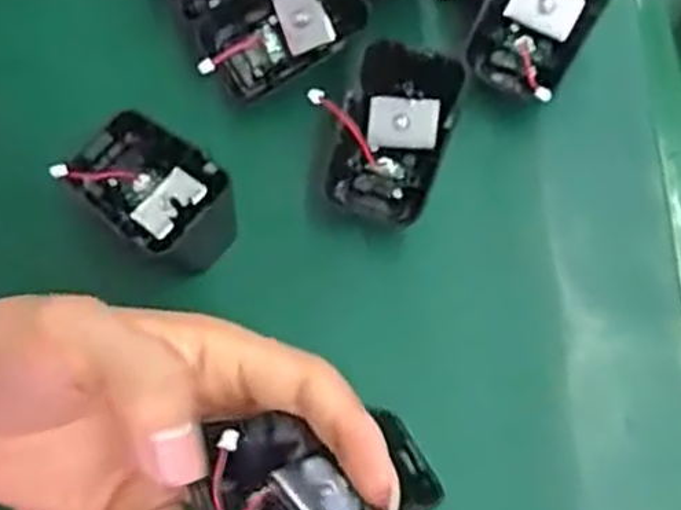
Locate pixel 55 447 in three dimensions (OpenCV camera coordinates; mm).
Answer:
(-87, 59, 275)

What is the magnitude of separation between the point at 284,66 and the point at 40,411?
190mm

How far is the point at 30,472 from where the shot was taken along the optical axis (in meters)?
0.277

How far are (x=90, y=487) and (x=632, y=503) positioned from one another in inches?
7.57

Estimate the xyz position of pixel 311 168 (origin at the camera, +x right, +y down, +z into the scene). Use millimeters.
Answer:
(-12, -36, 373)

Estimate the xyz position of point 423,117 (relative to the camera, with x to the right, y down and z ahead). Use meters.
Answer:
(0.034, -0.057, 0.371)

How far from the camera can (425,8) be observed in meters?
0.401

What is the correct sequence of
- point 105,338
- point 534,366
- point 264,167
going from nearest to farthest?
1. point 105,338
2. point 534,366
3. point 264,167

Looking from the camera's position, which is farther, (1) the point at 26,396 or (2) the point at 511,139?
(2) the point at 511,139

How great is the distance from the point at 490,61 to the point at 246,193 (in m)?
0.120

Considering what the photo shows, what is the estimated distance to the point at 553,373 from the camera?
35.1 cm

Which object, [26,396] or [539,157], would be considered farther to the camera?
[539,157]

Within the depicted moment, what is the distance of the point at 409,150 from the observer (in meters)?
0.367

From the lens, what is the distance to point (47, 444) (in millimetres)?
274

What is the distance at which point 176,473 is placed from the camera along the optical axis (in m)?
0.231

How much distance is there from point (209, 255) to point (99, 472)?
0.110 metres

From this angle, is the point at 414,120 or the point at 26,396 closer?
the point at 26,396

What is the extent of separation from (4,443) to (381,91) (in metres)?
0.192

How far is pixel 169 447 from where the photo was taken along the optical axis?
0.756ft

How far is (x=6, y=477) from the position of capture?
0.278m

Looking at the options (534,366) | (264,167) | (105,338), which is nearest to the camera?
(105,338)

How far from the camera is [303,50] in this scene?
1.254ft

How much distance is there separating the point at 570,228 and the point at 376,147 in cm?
8.6
